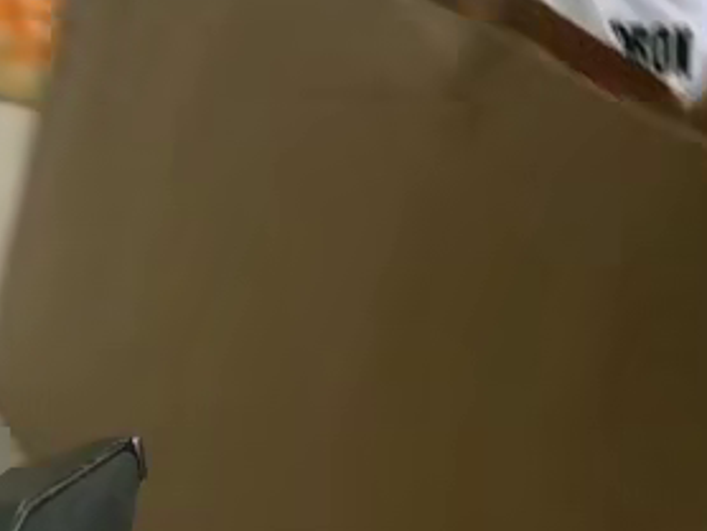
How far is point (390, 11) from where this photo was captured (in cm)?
17.8

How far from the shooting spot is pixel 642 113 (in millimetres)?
144

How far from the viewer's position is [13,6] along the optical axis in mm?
558

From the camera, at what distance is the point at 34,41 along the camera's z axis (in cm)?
54.4

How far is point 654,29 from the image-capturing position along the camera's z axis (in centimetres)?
97.5

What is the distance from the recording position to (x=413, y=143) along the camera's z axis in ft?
0.568

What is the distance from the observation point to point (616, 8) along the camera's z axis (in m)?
0.965
